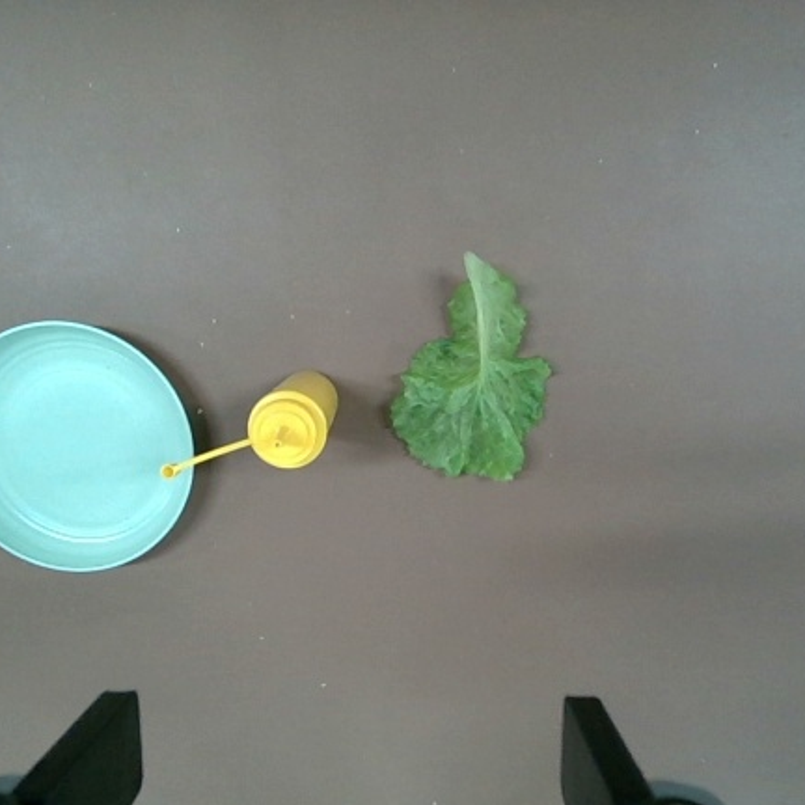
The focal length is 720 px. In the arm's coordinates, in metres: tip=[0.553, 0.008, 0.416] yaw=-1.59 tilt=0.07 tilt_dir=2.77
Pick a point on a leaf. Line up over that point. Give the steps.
Leaf: at (472, 381)
Spot straight below the gripper: (398, 434)
Error right in the picture ≈ 0.056 m
Error up in the picture ≈ 0.042 m
Picture right, in the arm's axes = (cos(yaw), sin(yaw)) = (cos(-1.59), sin(-1.59)) = (-0.019, -1.000)
Picture up, in the arm's axes = (-sin(yaw), cos(yaw)) = (1.000, -0.019)
Move = error right × picture right + error up × picture up = 0.056 × (-0.019, -1.000) + 0.042 × (1.000, -0.019) = (0.041, -0.057) m
New position = tip + move = (0.553, 0.008) + (0.041, -0.057) = (0.594, -0.049) m
Distance to move = √(0.041² + (-0.057)²) = 0.070 m
Lined up to begin with (within 0.02 m)? 0.070 ≥ 0.02, so no
